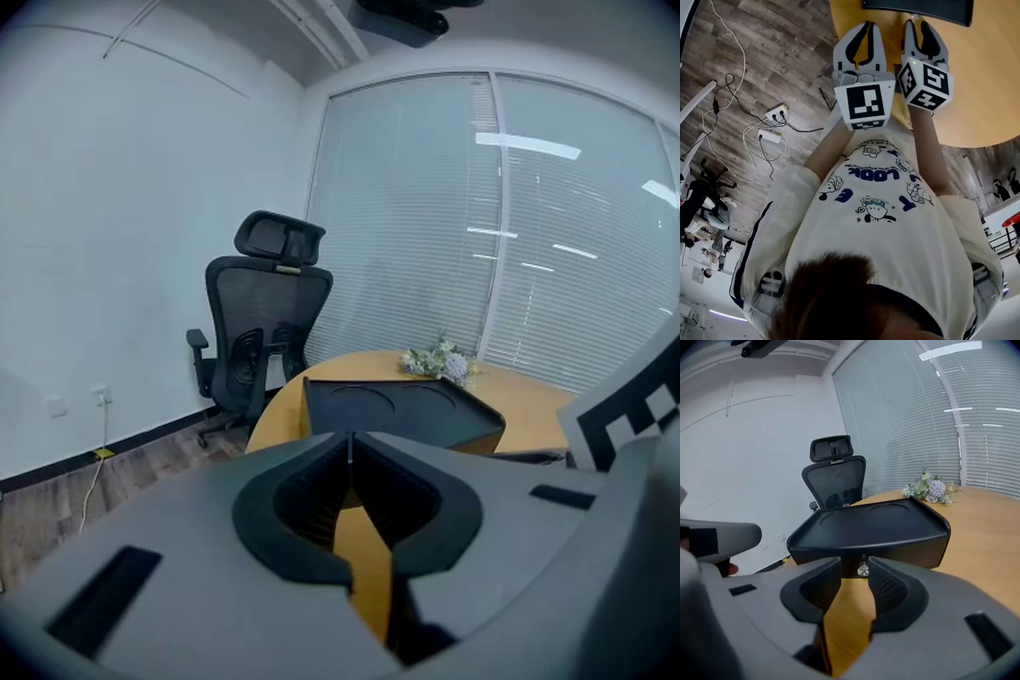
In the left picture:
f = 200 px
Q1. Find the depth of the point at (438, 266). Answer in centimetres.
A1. 82.9 cm

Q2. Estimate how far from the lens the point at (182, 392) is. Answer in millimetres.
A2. 988 mm

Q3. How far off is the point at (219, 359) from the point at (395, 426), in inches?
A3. 30.2 in

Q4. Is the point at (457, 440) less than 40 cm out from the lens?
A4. yes

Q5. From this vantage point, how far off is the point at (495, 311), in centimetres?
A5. 72.0 cm

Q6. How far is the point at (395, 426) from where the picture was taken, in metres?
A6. 0.197 m

